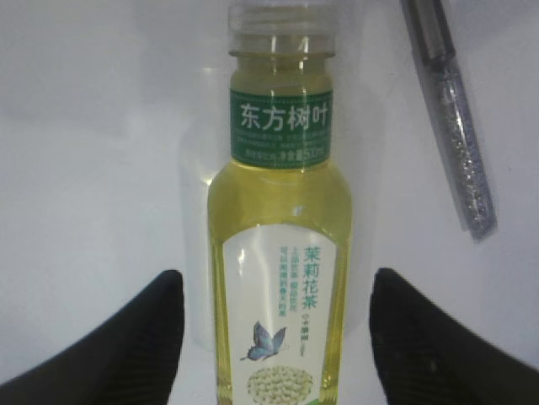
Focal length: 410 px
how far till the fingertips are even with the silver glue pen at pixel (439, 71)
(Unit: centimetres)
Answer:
8.9 centimetres.
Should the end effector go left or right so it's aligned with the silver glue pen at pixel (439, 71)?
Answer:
Right.
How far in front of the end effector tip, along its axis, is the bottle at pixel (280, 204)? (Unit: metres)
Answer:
0.042 metres.
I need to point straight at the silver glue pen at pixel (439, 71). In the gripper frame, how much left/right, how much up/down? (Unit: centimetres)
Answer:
Right by 7.1 centimetres, then up by 5.5 centimetres.
